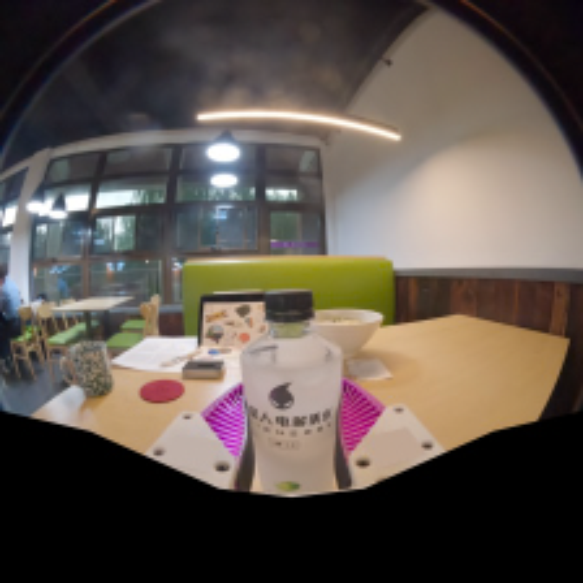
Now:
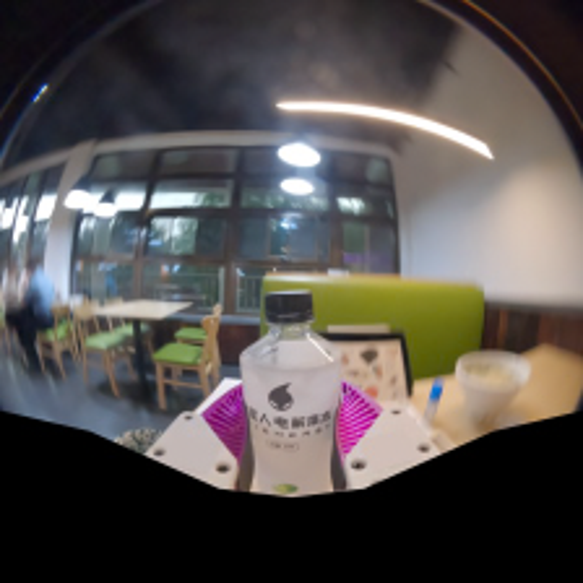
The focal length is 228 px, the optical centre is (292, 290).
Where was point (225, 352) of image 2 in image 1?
hidden
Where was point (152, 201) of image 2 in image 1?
[97, 202]
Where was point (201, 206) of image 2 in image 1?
[141, 204]
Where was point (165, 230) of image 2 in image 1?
[108, 229]
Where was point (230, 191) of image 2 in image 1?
[166, 187]
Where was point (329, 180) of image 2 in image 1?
[260, 173]
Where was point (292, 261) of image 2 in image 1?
[222, 250]
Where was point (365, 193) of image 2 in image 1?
[298, 183]
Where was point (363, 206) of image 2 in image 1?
[295, 196]
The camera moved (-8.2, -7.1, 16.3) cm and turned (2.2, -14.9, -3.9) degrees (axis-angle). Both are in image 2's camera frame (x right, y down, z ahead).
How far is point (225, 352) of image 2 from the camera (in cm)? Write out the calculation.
Match in image 1: hidden, so can't triangulate
Depth by eye: about 250.3 cm
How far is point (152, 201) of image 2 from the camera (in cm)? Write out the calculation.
Match in image 1: (97, 202)
Lens distortion: too large to triangulate
Depth by eye: about 248.1 cm
